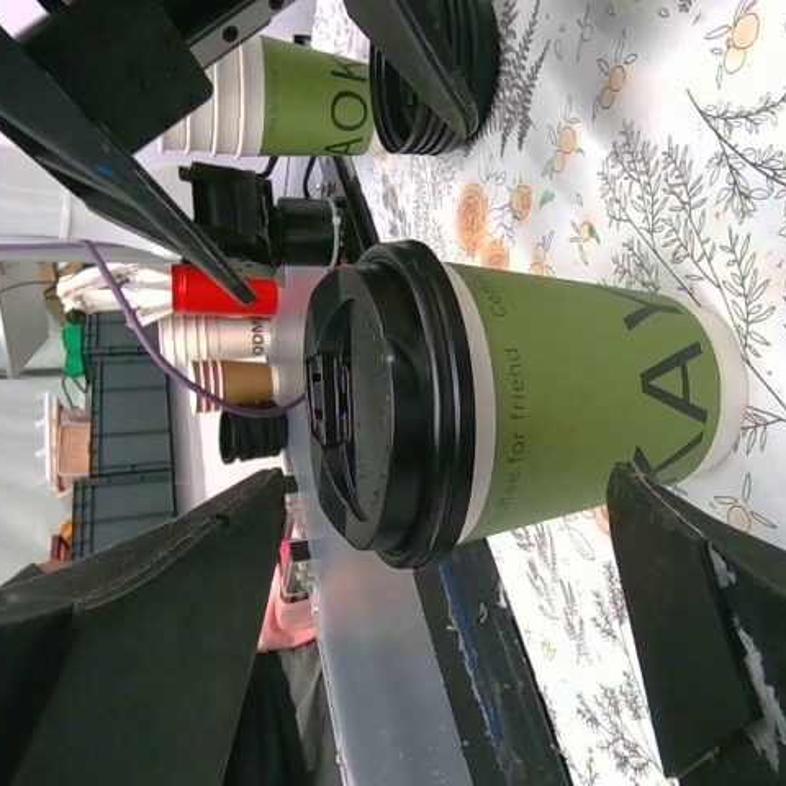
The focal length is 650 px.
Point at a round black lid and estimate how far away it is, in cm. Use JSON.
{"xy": [388, 359], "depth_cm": 14.4}
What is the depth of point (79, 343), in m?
2.864
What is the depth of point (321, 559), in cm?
81.8
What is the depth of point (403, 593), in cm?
51.5
